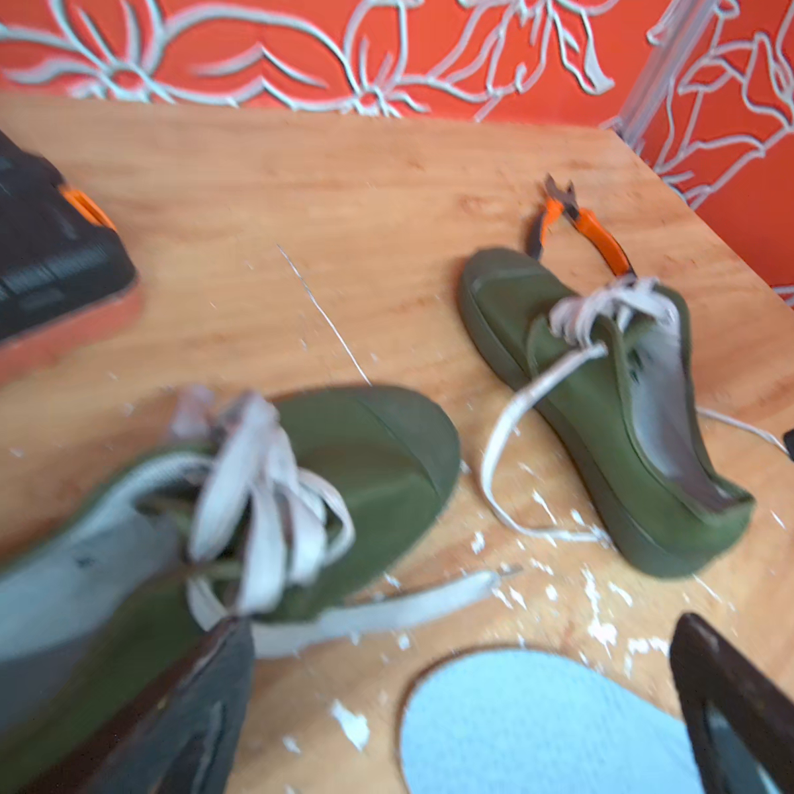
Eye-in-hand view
remaining stroke from fingertips to the olive green shoe at (591, 356):
18.2 centimetres
gripper lateral delta to the olive green shoe at (591, 356):
Right: 7.9 centimetres
